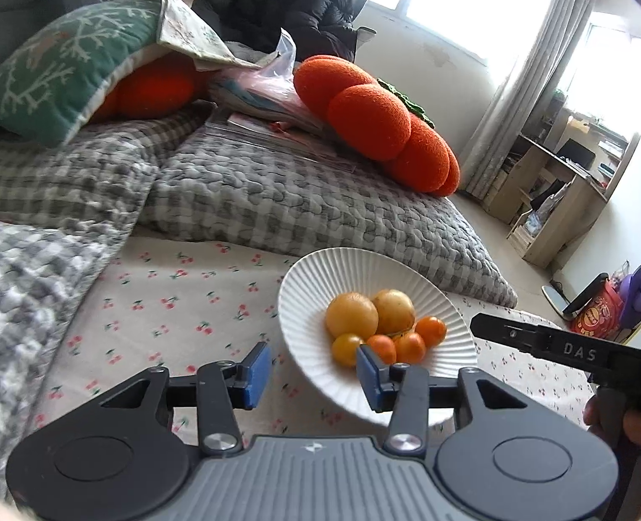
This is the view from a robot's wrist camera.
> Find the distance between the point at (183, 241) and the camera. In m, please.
0.328
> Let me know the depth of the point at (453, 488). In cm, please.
4.2
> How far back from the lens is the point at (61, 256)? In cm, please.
20.2
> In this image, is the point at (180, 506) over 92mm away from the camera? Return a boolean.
False
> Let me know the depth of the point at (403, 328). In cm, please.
29.9
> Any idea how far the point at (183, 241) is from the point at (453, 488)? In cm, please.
34.2
